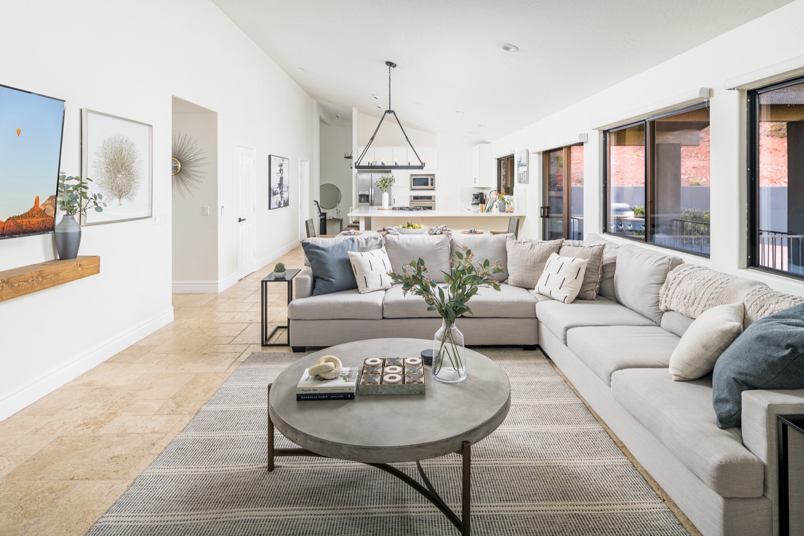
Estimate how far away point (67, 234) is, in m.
3.289
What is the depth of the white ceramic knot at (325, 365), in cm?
213.9
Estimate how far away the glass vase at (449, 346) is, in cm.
228.7
